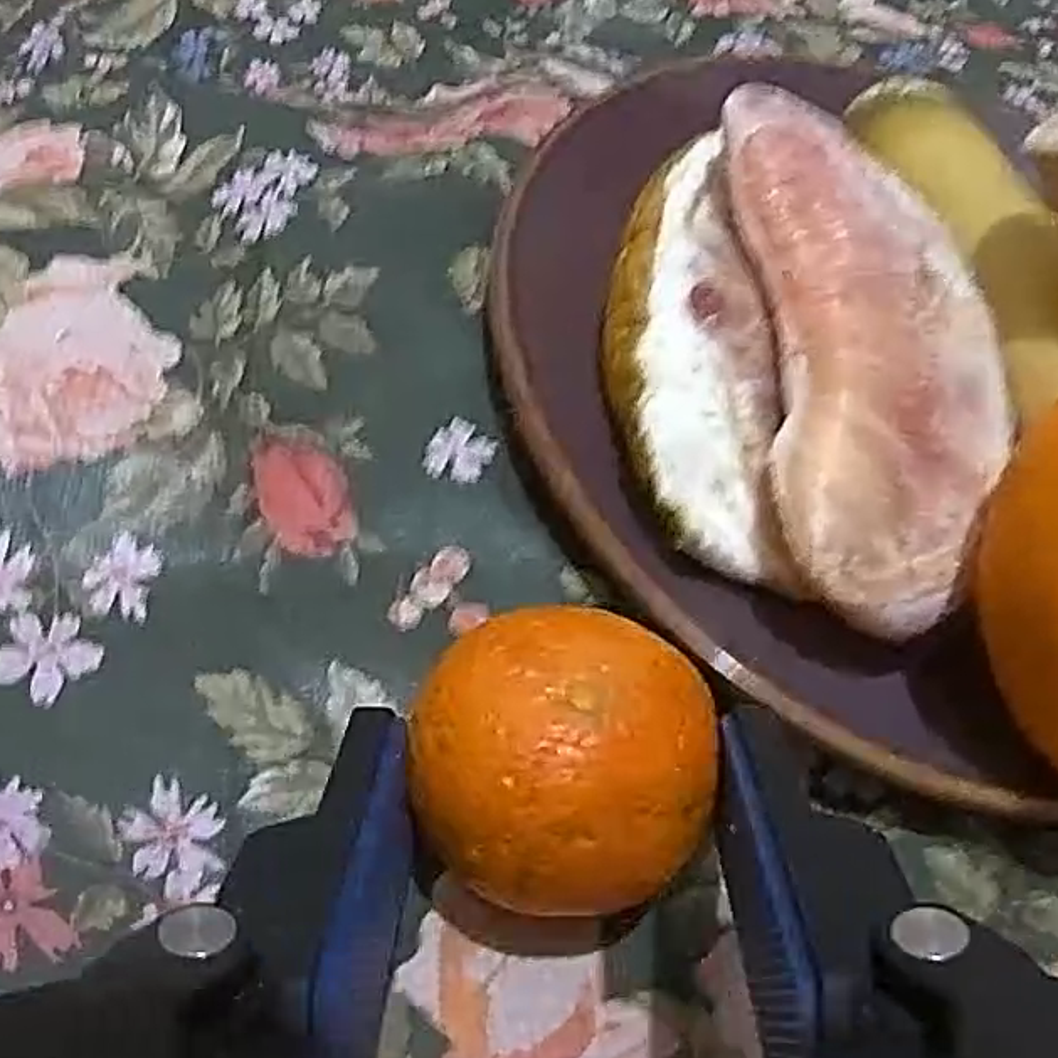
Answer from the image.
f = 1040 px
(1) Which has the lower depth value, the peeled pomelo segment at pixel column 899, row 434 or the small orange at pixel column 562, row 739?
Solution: the small orange
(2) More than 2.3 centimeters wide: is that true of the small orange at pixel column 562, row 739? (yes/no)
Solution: yes
